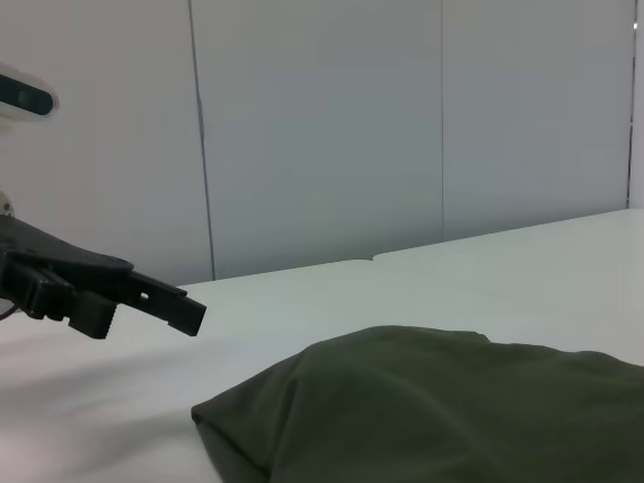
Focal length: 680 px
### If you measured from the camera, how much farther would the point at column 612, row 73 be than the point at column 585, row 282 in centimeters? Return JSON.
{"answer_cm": 41.9}

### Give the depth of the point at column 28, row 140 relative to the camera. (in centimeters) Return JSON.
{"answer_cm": 80.4}

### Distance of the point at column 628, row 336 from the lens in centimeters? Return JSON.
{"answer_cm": 57.8}

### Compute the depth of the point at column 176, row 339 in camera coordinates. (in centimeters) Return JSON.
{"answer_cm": 64.4}

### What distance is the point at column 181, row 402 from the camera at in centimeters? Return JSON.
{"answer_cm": 50.1}

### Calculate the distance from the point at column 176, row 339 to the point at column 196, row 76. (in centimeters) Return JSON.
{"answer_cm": 38.5}

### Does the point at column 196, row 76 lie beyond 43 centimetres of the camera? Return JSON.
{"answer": true}

